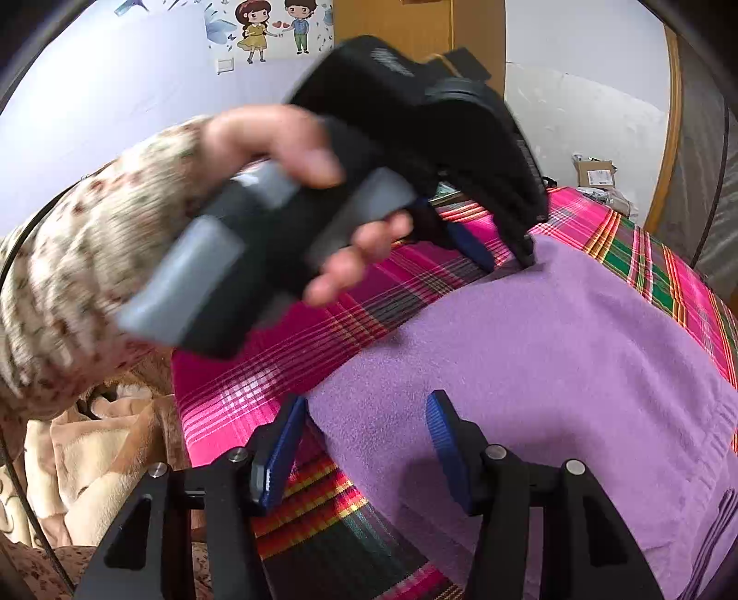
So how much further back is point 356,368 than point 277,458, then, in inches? Approximately 1.9 inches.
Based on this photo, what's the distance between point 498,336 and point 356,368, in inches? Approximately 3.0 inches.
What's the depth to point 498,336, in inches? Approximately 5.5 inches.
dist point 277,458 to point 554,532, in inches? Approximately 3.4 inches.
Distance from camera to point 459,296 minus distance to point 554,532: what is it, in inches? Approximately 4.2 inches.
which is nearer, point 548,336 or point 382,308 Point 548,336.
